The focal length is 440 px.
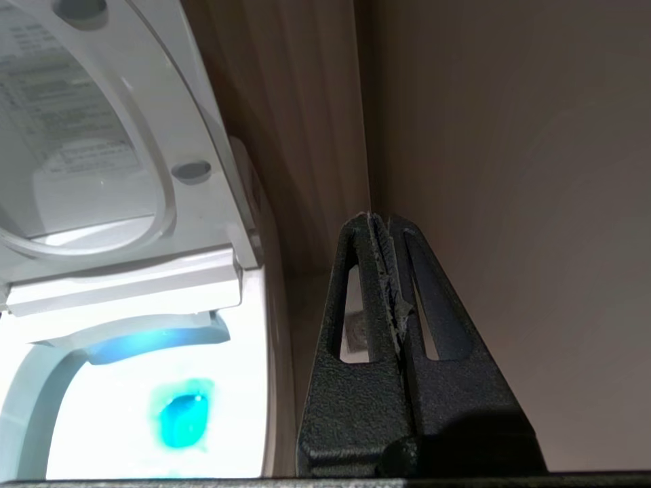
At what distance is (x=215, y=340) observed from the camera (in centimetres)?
69.3

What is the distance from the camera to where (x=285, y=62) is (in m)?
0.69

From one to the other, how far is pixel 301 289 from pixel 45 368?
1.984 feet

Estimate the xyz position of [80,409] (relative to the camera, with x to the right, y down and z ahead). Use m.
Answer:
(-0.375, 0.254, 0.674)

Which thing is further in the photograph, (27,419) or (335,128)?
(335,128)

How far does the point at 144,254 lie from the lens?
595mm

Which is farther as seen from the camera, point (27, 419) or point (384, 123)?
point (384, 123)

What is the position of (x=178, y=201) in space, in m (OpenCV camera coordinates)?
(-0.179, -0.051, 0.538)

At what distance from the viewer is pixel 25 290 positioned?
612 mm

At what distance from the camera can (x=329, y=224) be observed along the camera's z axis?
3.286ft

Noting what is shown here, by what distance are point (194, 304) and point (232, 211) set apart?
14.8 cm

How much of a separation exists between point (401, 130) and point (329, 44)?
175mm

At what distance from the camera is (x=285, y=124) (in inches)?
30.59

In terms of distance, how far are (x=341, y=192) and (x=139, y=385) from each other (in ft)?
1.72

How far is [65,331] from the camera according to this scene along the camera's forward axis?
60.5 cm

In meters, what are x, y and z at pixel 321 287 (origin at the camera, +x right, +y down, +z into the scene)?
(-0.011, 0.111, 1.120)

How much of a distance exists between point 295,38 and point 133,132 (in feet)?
1.04

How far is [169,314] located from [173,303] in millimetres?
15

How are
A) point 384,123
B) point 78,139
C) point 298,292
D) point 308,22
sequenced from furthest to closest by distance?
1. point 298,292
2. point 384,123
3. point 308,22
4. point 78,139

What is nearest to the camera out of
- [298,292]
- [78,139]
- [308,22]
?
[78,139]

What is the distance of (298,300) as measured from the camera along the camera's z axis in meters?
1.11

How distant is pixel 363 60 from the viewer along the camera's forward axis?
69.4cm
